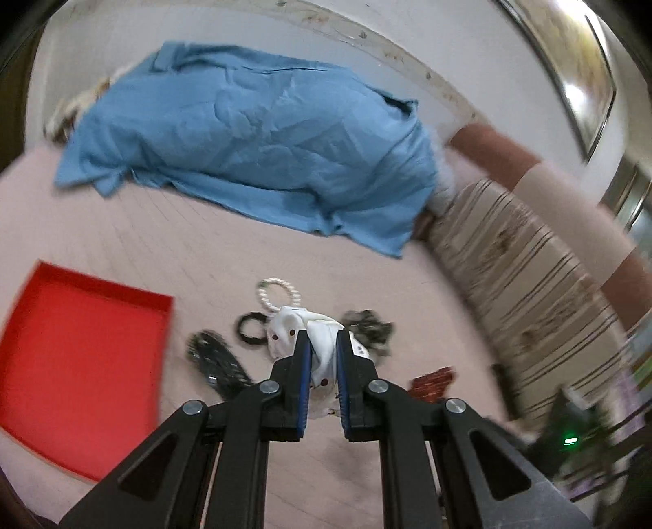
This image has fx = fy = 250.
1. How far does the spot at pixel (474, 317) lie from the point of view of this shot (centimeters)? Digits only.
63.5
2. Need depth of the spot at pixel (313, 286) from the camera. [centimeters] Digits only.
44.6
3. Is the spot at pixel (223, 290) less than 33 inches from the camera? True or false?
True
